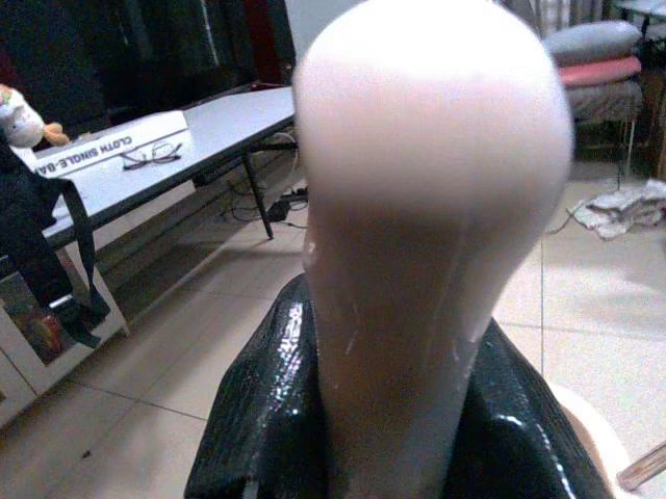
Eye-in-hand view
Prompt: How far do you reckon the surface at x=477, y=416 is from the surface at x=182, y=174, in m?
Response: 0.800 m

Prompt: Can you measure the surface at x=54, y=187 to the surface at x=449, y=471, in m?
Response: 0.714 m

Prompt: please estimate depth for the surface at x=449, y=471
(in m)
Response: 0.067 m

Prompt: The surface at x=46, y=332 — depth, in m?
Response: 1.273 m

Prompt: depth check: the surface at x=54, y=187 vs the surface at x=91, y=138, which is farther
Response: the surface at x=91, y=138

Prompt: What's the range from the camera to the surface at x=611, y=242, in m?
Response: 1.345 m

